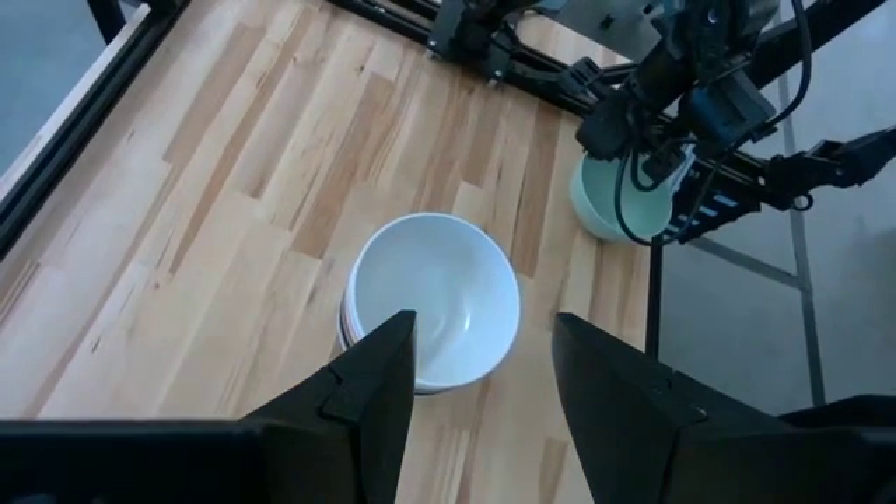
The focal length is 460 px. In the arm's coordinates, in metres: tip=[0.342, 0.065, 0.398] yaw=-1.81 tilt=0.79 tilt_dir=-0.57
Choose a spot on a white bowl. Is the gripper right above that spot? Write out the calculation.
White bowl: at (434, 270)
Where the gripper would land: (339, 419)
Offset right in the picture ≈ 0.066 m
Offset up in the picture ≈ 0.129 m
Picture right, in the arm's axes = (cos(yaw), sin(yaw)) = (cos(-1.81), sin(-1.81)) = (-0.237, -0.972)
Picture up, in the arm's axes = (-sin(yaw), cos(yaw)) = (0.972, -0.237)
Move = offset right · picture right + offset up · picture up = 0.066 · (-0.237, -0.972) + 0.129 · (0.972, -0.237) = (0.110, -0.095) m
Target = tip + move = (0.342, 0.065) + (0.110, -0.095) = (0.452, -0.030) m
Distance to move = √(0.110² + (-0.095)²) = 0.145 m
Lined up (within 0.02 m)? 0.145 ≥ 0.02, so no
